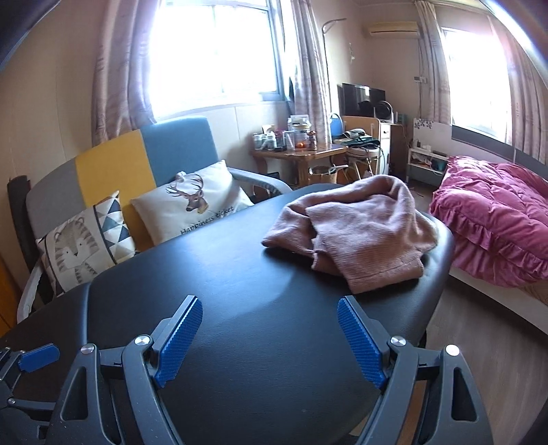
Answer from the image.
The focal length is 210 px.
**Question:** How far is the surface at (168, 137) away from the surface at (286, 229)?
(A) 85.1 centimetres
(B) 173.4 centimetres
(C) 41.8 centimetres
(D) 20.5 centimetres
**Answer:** A

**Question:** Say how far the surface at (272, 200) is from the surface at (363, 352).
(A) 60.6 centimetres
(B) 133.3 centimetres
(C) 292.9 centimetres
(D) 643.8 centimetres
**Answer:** A

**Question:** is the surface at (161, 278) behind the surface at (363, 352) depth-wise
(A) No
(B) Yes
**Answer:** B

